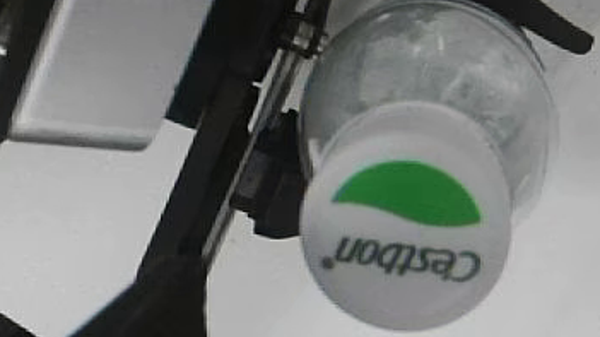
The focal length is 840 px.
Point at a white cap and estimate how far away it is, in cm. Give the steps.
Location: (407, 207)
Opposite edges: (405, 103), (405, 329)
Span in the image = 329 - 103 = 226 px
Actual span: about 3.4 cm
Depth = focal length * actual span / span in the image = 840 * 3.4 / 226 = 12.6 cm
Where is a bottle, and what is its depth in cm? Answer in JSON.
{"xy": [429, 117], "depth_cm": 12.8}
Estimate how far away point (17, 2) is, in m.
0.138
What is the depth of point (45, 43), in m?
0.133
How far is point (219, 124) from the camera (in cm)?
20.9
